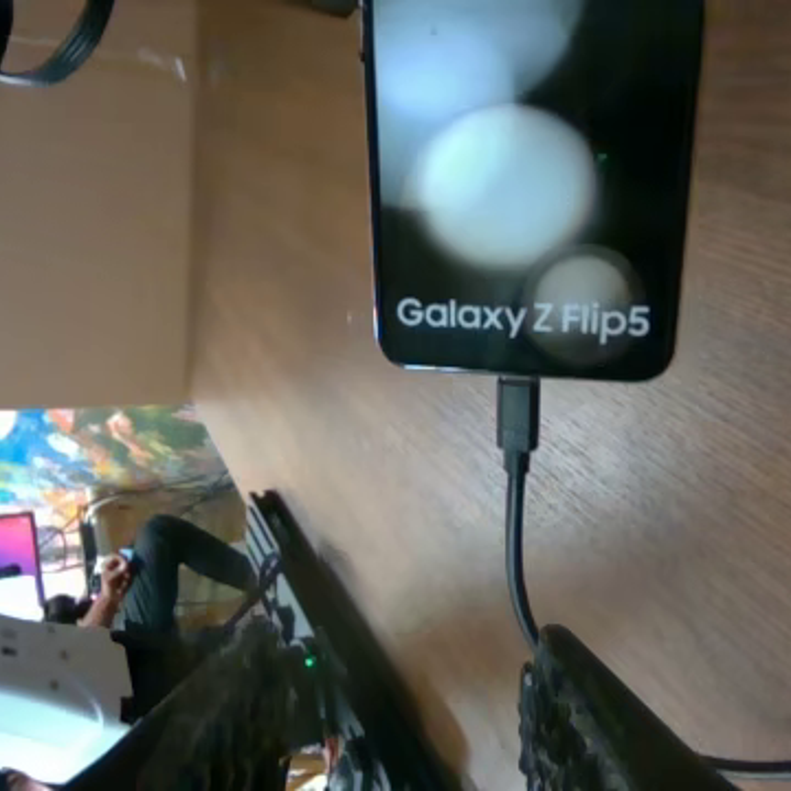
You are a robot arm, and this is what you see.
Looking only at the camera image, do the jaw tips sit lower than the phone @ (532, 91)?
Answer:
yes
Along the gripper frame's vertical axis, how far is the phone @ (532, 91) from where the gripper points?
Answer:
up by 6.7 centimeters
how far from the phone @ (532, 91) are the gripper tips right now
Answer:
11.7 centimeters
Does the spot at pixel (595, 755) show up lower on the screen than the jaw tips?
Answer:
yes
